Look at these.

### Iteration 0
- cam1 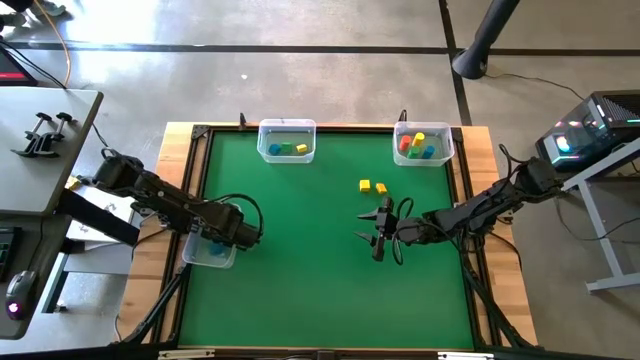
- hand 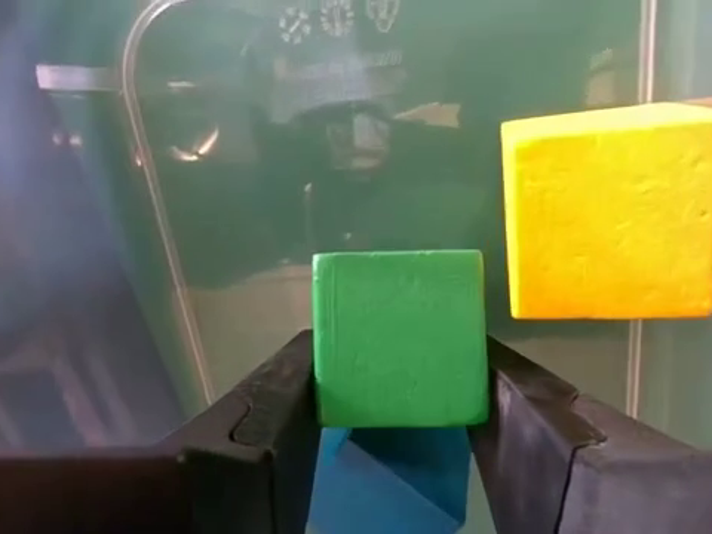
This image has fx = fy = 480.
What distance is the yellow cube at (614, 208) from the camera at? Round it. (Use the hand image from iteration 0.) 8 centimeters

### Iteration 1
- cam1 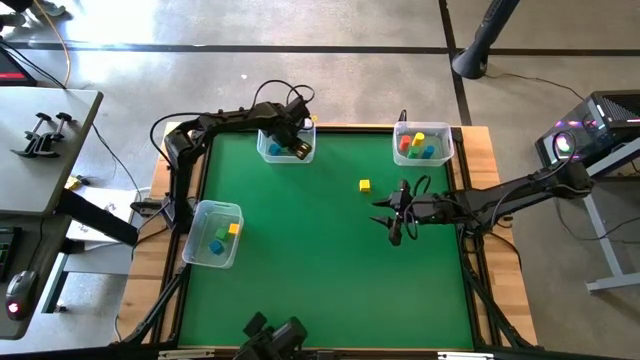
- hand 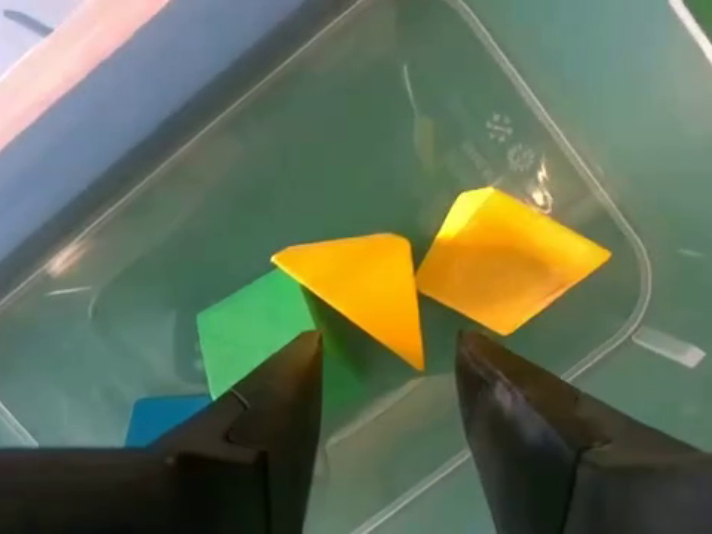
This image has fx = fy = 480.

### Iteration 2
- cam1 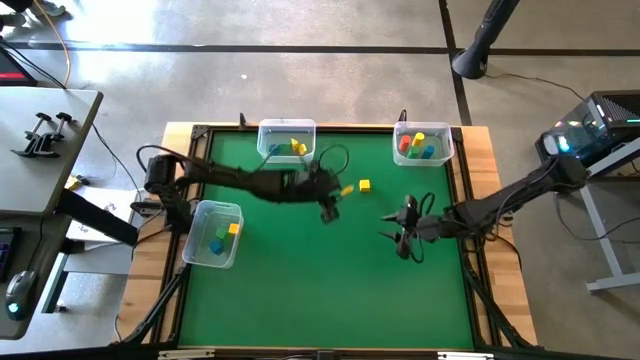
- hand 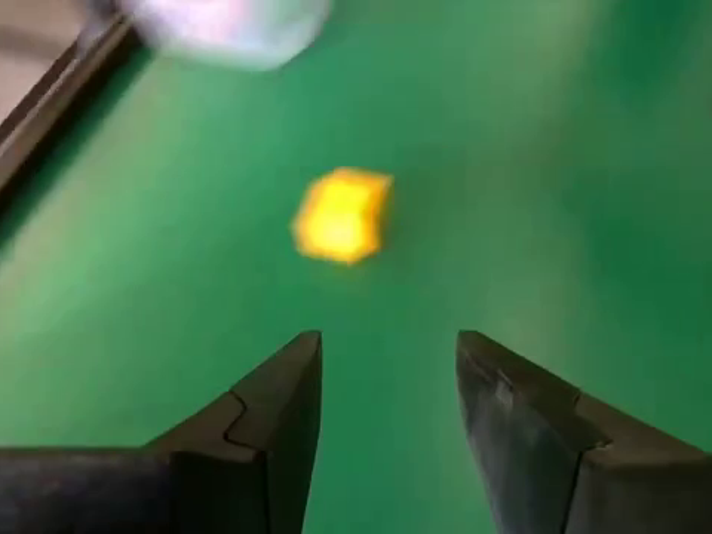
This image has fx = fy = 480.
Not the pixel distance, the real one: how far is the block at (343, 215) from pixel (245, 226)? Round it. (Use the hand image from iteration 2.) 7 centimeters
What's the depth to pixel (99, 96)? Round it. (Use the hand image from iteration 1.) 11 centimeters
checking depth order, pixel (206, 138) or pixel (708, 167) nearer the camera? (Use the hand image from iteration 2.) pixel (708, 167)
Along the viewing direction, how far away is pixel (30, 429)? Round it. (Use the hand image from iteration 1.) 14 centimeters
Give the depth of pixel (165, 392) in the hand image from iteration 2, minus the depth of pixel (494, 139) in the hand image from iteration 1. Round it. 10 centimeters
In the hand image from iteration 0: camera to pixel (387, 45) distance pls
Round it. 10 centimeters
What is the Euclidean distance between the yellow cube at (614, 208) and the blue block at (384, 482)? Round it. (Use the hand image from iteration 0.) 6 centimeters
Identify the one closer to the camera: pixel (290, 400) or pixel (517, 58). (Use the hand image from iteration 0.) pixel (290, 400)
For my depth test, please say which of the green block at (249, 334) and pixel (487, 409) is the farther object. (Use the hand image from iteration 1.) the green block at (249, 334)
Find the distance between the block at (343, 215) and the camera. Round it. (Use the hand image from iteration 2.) 23 centimeters
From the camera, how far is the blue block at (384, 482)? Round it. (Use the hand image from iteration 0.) 9 centimeters
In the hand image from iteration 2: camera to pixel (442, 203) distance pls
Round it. 26 centimeters
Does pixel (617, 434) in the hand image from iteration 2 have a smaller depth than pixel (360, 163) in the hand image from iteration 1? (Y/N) Y
